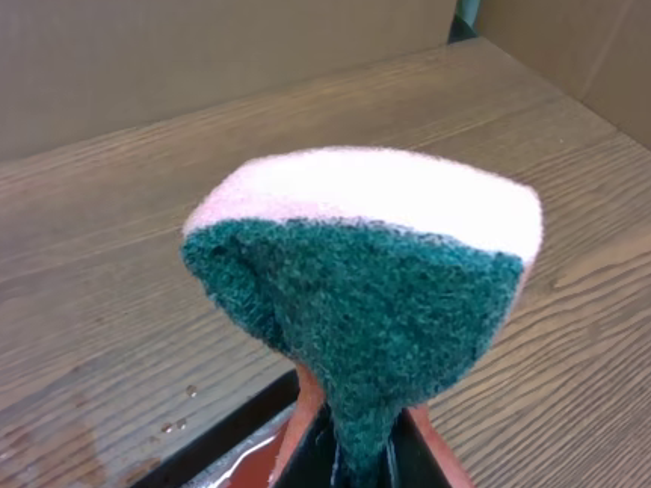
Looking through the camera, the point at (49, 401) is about 343 millimetres away.
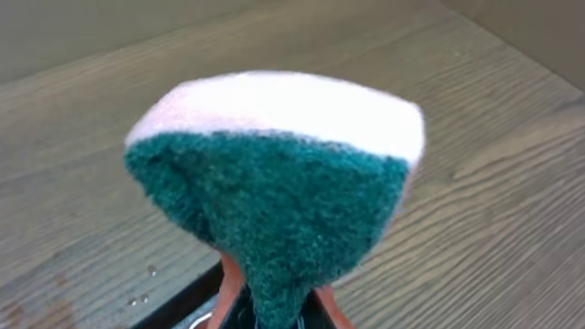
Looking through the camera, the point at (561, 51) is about 519 millimetres away.
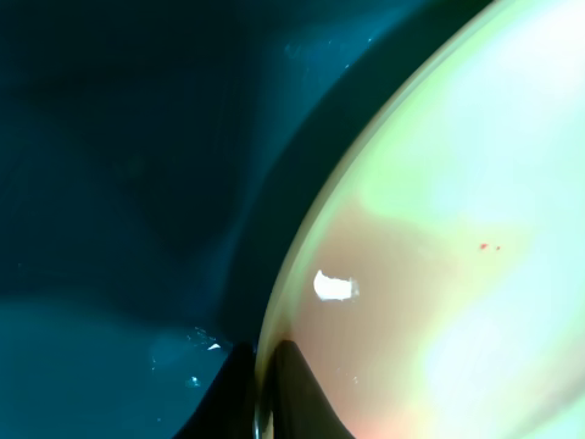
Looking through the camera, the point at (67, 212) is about 79 millimetres away.
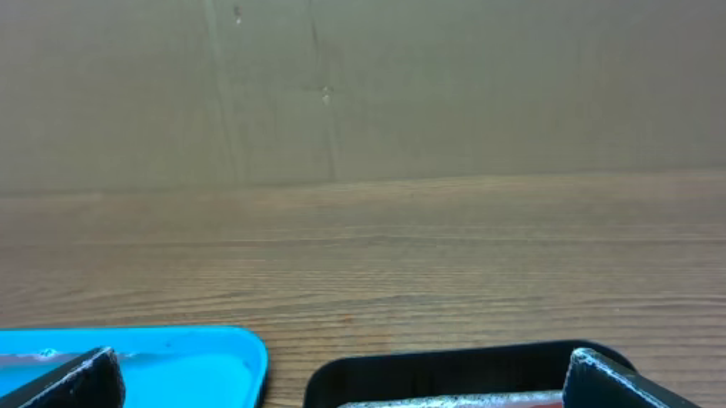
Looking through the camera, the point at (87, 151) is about 705 millimetres away.
